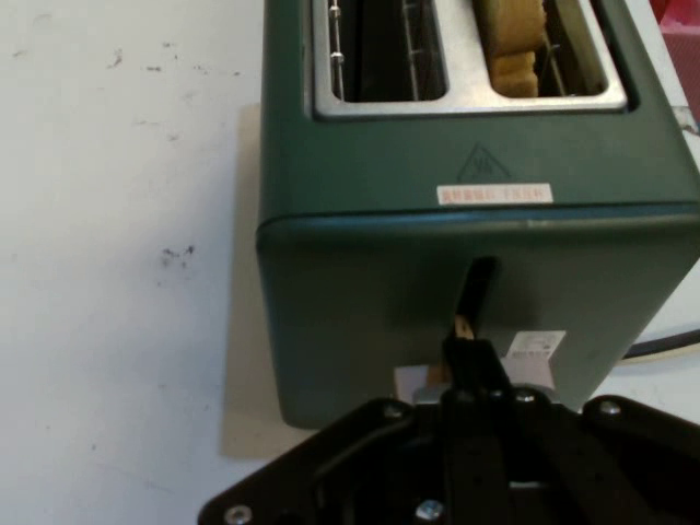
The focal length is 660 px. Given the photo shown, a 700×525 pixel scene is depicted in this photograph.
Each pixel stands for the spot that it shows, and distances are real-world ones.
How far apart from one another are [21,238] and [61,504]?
0.155 m

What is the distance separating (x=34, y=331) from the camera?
34.7 centimetres

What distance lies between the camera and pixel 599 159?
7.39 inches

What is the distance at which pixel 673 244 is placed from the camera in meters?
0.184

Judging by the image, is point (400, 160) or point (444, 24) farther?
point (444, 24)

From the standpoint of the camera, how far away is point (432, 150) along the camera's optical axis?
189 millimetres

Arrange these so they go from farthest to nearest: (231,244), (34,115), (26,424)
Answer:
(34,115) > (231,244) > (26,424)

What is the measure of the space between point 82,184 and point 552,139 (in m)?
0.302

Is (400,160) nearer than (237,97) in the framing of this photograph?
Yes

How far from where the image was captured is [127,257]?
1.220 ft

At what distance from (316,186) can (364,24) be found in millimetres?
164

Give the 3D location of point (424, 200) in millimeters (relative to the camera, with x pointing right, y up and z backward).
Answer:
(20, 17, -180)

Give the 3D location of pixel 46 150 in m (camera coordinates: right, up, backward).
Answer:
(-0.188, 0.069, -0.413)

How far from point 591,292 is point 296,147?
0.326ft

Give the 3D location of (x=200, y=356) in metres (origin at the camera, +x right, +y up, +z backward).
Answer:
(-0.077, -0.048, -0.340)

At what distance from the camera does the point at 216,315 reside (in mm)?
353

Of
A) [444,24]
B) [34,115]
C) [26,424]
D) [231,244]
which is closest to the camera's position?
[444,24]

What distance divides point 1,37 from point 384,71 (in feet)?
0.996

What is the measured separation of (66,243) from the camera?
376 millimetres

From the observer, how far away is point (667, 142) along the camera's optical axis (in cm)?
19.2

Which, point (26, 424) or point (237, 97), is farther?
point (237, 97)

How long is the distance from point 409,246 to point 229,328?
191mm

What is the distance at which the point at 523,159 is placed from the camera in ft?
0.613
